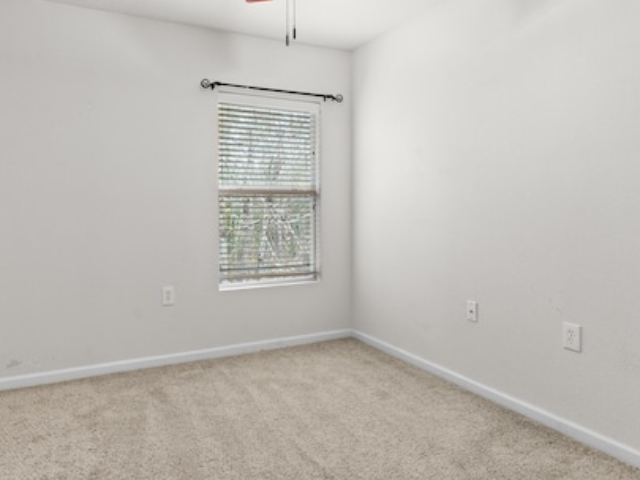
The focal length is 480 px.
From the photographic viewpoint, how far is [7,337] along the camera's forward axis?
9.03ft

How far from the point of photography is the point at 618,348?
2.20m

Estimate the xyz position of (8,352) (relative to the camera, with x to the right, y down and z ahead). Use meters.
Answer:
(-1.86, 0.67, 2.76)

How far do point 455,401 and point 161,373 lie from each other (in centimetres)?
179

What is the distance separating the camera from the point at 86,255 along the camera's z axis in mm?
2942

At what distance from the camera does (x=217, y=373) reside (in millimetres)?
3094

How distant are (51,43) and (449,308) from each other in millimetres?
2944

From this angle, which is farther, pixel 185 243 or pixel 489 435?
pixel 185 243

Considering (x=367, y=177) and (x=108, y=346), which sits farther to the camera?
(x=367, y=177)

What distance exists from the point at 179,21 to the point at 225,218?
1.39 metres

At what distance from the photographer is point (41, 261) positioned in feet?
9.24

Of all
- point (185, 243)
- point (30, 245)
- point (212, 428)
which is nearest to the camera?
point (212, 428)

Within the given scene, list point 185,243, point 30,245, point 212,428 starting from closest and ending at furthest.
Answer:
point 212,428
point 30,245
point 185,243

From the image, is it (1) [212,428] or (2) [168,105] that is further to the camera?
(2) [168,105]

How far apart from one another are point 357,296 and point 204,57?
2.16 metres

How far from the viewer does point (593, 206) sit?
7.36 feet

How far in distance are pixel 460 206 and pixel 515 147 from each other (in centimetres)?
49

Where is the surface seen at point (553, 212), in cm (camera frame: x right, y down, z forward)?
(113, -14, 242)

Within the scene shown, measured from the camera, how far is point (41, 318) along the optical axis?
2.84 m

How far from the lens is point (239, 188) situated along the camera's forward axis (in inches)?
137

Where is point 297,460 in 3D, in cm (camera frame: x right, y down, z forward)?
(-10, 93, 209)

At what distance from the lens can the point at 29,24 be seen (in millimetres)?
2687

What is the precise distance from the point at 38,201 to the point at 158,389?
4.41 ft
